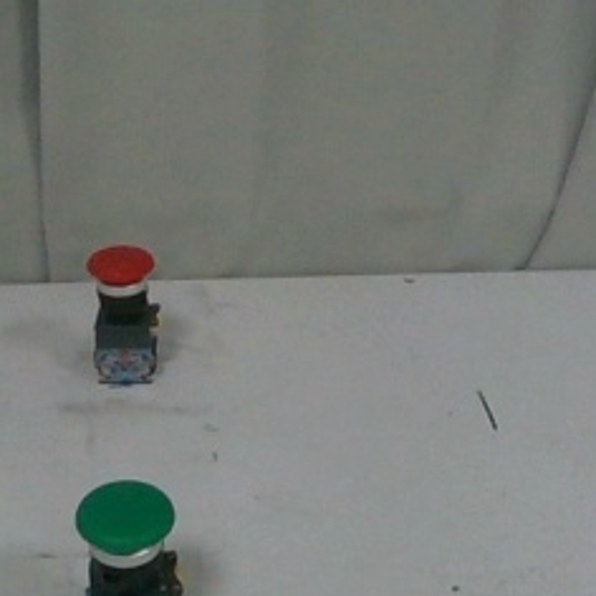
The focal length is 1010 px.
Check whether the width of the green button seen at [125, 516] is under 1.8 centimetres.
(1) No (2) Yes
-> 1
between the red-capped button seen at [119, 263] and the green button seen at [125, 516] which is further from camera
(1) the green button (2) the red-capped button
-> 2
